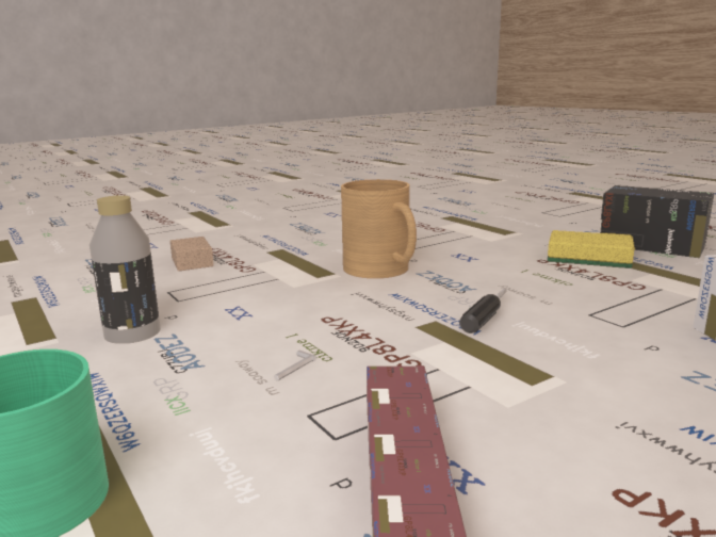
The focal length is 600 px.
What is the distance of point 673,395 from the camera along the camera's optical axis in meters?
0.474

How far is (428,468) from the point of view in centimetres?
33.3

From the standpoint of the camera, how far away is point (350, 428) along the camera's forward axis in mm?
432

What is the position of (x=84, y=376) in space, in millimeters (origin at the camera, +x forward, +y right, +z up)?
(337, -156, -61)

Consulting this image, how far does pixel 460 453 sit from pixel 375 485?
0.104 metres

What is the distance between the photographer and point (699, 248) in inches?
31.42

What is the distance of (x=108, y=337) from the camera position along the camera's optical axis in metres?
0.574

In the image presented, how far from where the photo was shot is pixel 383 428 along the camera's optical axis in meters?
0.369

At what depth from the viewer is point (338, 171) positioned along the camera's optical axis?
155.3 centimetres

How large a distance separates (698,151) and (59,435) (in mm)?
1837

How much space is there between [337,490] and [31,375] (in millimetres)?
205

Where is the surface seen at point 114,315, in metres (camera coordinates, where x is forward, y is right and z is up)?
(0.562, -0.231, -0.045)

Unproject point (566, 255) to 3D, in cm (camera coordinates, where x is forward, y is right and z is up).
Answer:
(78.6, 26.4, 1.7)

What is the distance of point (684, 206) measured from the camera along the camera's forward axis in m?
0.794

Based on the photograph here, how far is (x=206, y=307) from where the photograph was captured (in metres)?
0.659
